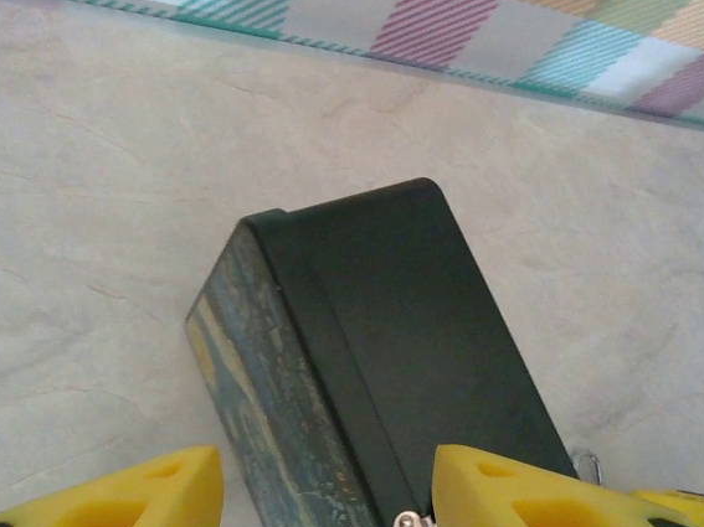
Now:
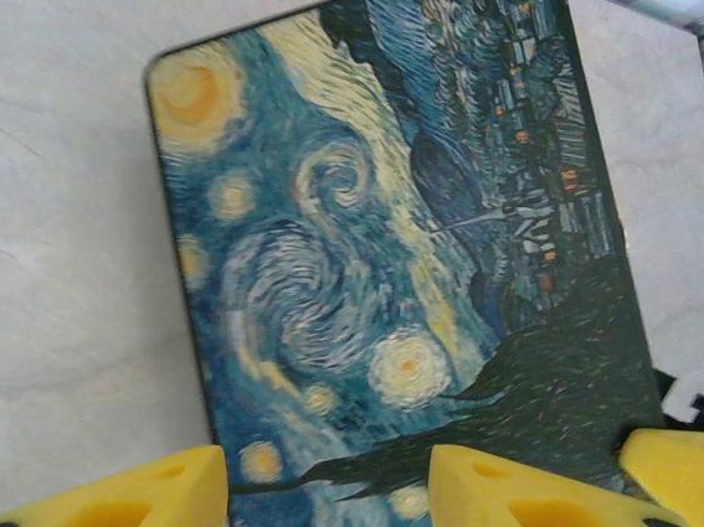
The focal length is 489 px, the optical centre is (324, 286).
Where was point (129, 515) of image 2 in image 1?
on the gripper
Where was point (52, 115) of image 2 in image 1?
[167, 286]
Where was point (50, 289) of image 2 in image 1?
[161, 430]
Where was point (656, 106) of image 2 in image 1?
out of view
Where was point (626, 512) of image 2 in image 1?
on the gripper
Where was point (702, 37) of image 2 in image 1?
out of view
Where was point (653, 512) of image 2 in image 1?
on the gripper
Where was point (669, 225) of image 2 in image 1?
out of view
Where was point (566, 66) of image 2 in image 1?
moved
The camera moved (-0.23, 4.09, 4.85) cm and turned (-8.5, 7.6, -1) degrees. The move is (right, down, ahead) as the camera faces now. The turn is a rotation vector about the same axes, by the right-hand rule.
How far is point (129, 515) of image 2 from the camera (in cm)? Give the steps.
In image 1: it moves with the camera, so can't triangulate
Estimated depth ≈ 7.0 cm
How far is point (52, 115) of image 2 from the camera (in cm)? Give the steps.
In image 1: (167, 286)
Lens distortion: small
Without the rotation = (167, 286) rotated by (8.5, -7.6, 1) degrees = (90, 207)
Disparity in y = 207 − 115 = 92 px
Pixels from centre = 207 − 286 = -79 px
Depth = (focal length × move down − pixels from centre × move ahead) ÷ disparity = (489 × 4.09 − (-79) × 4.85) ÷ 92 = (2000.01 − (-383.15)) ÷ 92 = 2383.16 ÷ 92 = 25.9 cm
